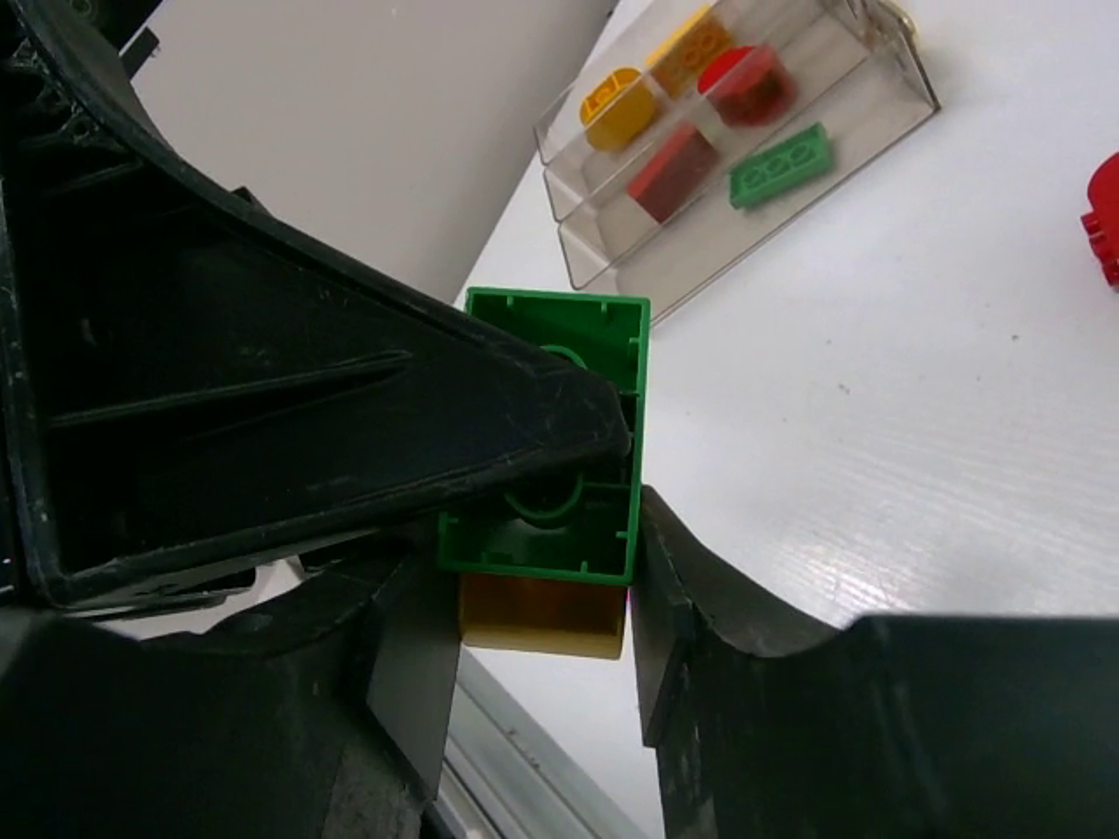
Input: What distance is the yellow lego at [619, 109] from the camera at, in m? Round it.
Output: Estimated at 0.55 metres.
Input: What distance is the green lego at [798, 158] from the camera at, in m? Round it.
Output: Estimated at 0.43 metres.
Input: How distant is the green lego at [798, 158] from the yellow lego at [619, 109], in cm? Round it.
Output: Straight line: 19 centimetres.
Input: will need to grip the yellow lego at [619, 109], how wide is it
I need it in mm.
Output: About 61 millimetres.
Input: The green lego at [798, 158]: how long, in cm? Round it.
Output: Roughly 7 centimetres.
